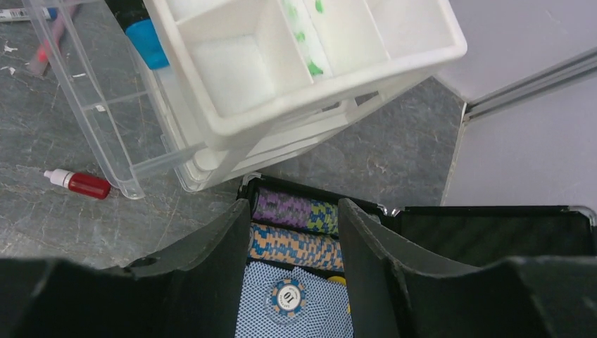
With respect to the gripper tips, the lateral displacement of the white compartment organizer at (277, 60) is 0.011 m to the left.
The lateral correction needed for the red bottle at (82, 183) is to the left.
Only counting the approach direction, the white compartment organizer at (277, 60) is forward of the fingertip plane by 0.087 m.
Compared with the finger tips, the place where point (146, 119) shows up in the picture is higher.
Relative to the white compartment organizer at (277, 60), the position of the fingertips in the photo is lower.
